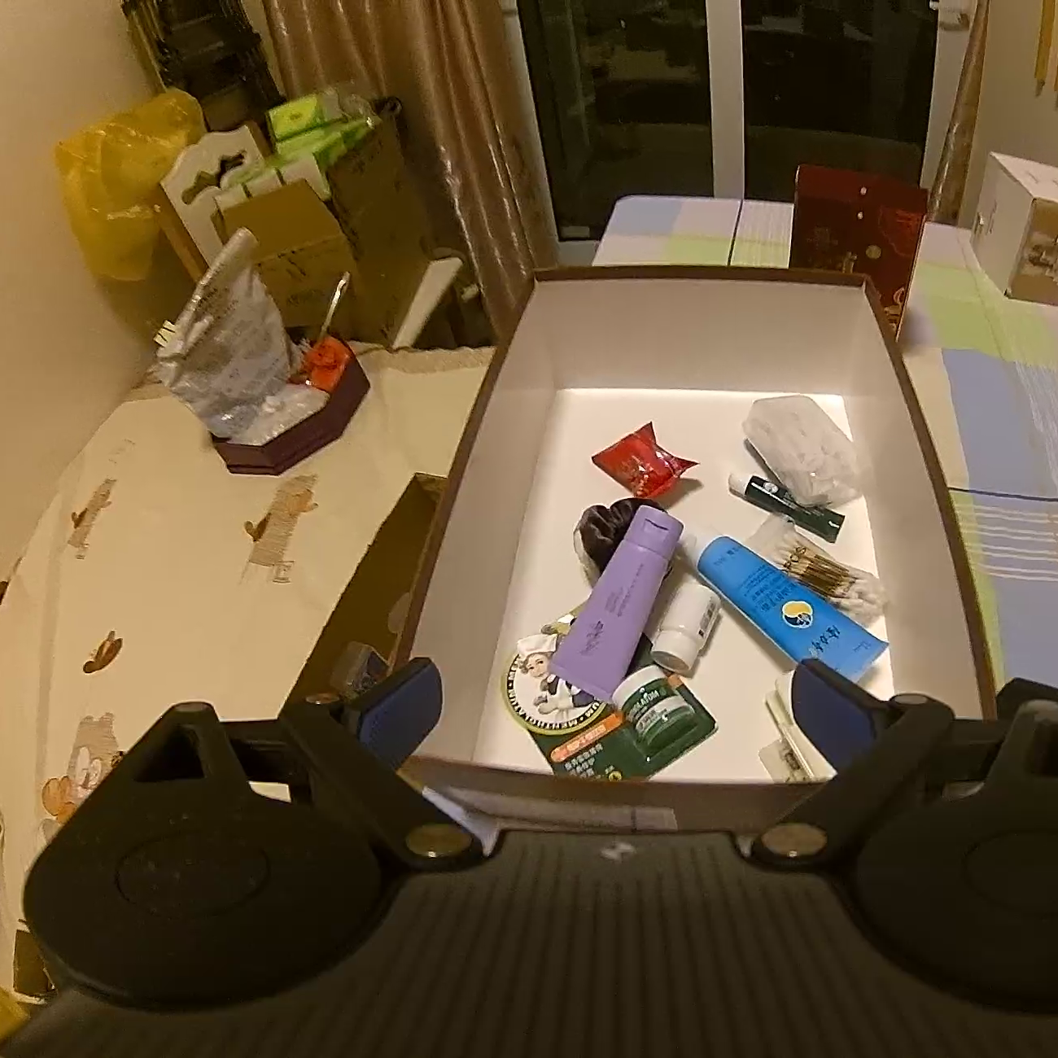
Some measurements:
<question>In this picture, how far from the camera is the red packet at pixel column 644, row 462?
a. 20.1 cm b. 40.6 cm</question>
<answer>b.</answer>
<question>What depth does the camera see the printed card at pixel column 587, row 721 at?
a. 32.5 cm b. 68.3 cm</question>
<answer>a.</answer>
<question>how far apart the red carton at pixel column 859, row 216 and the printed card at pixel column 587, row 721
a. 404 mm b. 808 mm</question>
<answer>a.</answer>
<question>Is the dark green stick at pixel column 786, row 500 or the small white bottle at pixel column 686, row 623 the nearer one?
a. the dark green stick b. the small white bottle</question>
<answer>b.</answer>
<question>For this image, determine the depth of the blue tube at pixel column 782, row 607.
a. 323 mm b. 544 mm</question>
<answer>a.</answer>
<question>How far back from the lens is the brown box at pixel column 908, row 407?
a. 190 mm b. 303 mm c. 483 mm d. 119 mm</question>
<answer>b.</answer>
